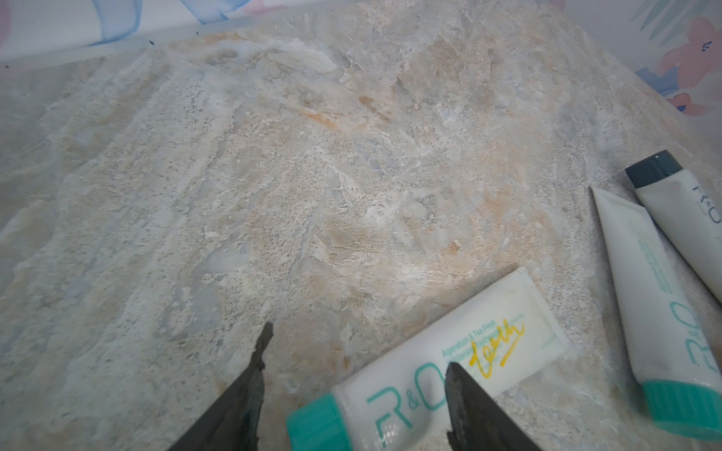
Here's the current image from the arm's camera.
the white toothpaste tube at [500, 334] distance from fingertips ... 0.08 m.
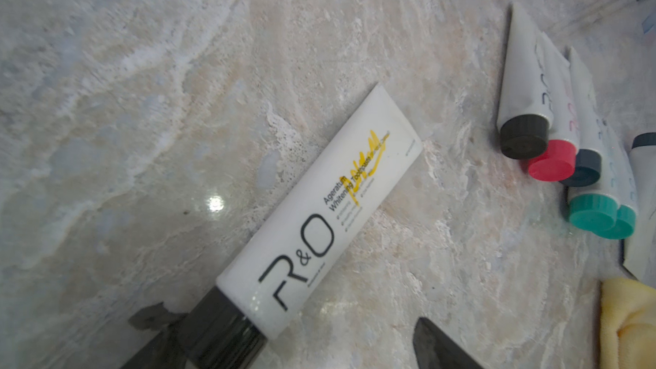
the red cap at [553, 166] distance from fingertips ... 0.23 m.
